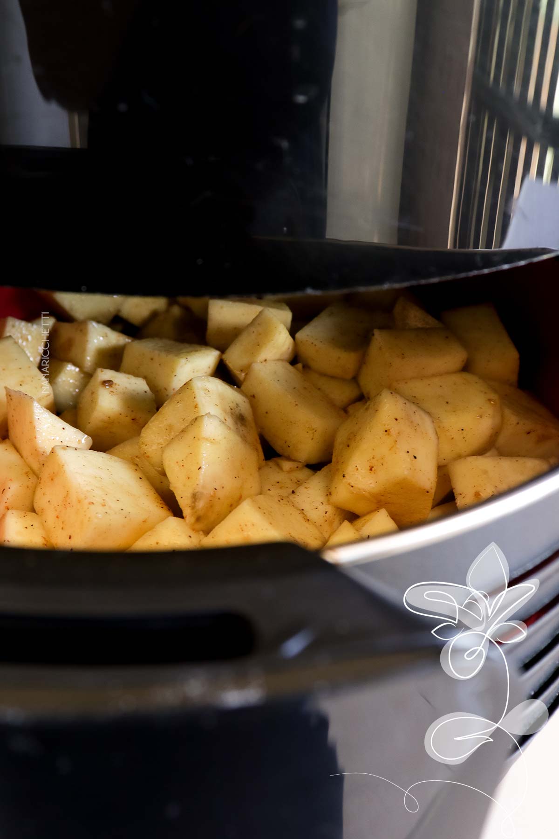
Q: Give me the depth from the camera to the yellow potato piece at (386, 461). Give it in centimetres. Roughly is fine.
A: 29 centimetres
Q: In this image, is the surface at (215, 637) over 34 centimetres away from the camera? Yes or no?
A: No
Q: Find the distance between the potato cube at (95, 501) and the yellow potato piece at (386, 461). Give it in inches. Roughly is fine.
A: 3 inches
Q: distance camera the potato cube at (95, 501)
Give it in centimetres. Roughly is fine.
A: 28 centimetres
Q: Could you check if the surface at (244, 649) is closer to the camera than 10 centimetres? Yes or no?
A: No
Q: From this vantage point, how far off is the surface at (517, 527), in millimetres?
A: 232 millimetres
